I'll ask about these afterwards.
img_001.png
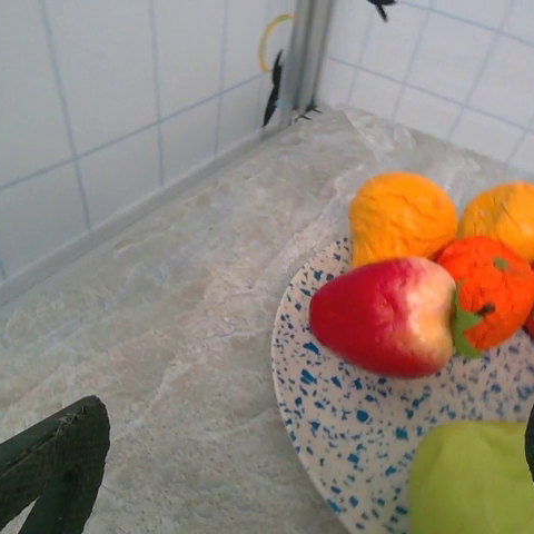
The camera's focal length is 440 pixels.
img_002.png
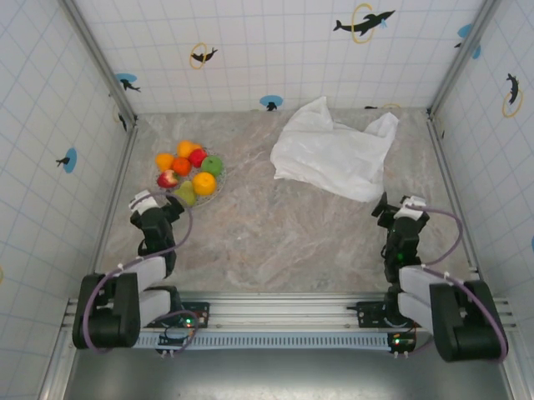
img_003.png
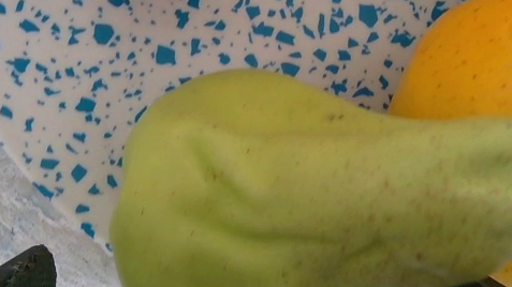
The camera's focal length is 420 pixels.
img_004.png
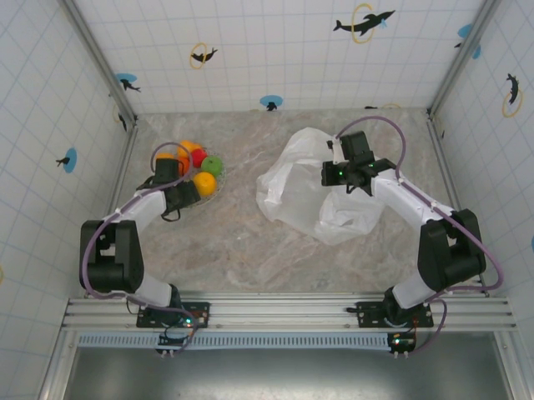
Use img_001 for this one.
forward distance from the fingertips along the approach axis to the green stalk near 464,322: 91 millimeters
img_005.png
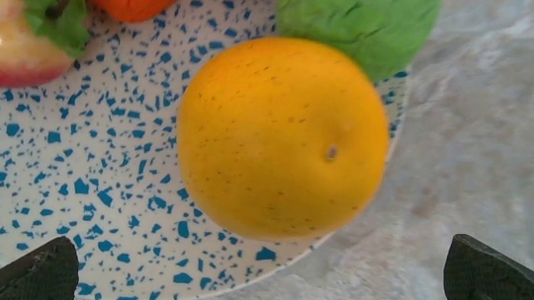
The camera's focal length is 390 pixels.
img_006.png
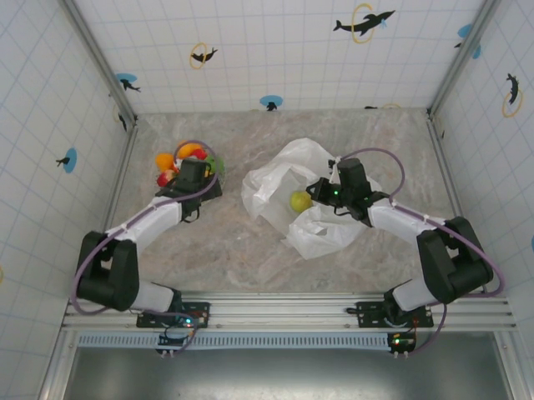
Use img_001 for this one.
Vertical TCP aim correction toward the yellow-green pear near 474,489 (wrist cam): down
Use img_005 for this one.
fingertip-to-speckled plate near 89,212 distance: 112 millimeters
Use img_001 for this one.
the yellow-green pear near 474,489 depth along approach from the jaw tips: 19 millimeters
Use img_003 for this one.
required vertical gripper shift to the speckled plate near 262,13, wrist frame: 42 millimeters up
